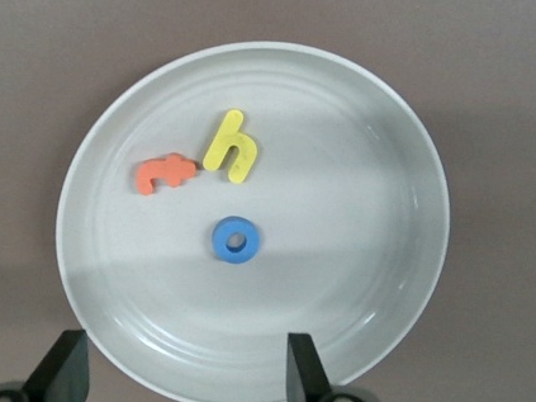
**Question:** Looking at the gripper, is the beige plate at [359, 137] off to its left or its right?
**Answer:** right

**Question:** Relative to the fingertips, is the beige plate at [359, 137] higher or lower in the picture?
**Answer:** Higher

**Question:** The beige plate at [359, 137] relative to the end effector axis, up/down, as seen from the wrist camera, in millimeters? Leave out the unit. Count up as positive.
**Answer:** +69

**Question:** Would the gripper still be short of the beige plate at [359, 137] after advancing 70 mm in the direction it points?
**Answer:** Yes

